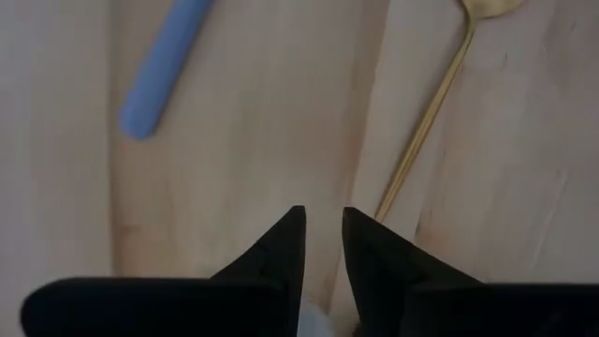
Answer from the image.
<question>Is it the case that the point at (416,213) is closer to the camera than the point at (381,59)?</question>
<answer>nope</answer>
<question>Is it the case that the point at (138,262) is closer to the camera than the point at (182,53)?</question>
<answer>nope</answer>
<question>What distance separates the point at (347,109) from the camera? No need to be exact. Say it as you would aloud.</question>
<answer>seventeen centimetres</answer>
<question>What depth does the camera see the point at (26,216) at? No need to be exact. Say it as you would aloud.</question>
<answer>seventeen centimetres</answer>
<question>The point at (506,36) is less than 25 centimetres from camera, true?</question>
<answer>yep</answer>
